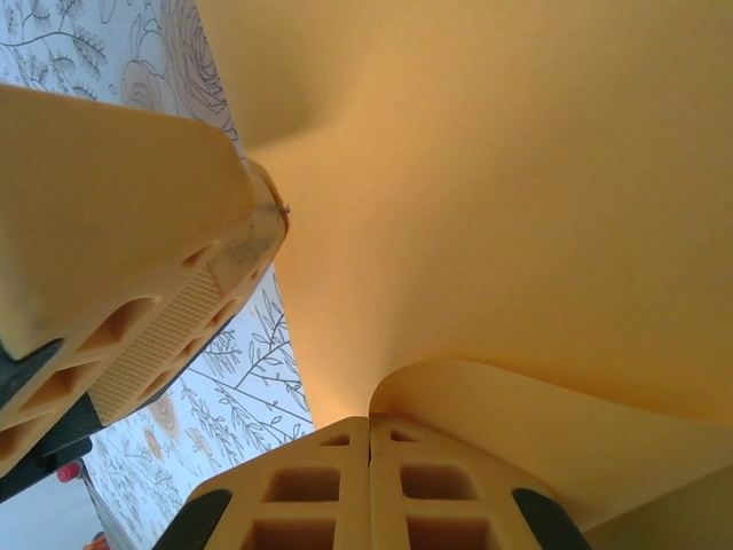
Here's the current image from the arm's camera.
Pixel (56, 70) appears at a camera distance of 17cm.
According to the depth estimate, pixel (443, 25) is 6cm from the camera.
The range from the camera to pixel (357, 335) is 9cm.
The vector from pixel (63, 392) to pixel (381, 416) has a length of 5cm.
